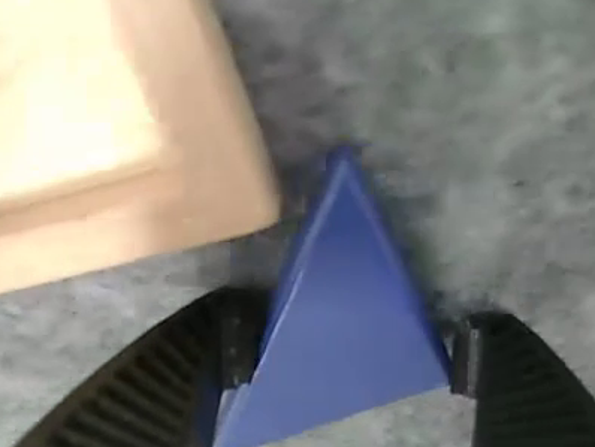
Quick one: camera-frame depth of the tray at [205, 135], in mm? 100
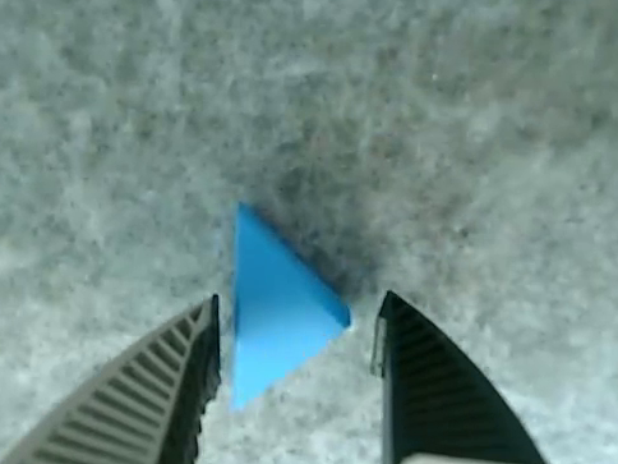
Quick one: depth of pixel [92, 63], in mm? 102
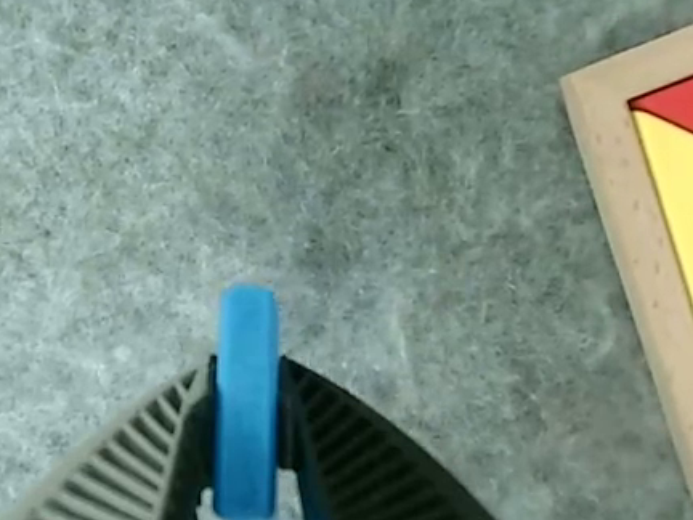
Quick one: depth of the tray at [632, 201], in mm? 158
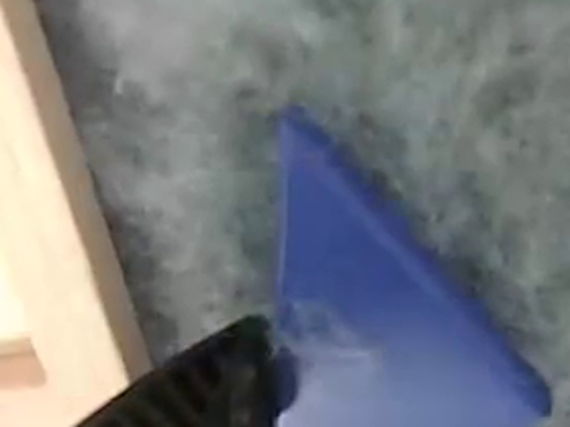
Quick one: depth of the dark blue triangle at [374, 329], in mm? 118
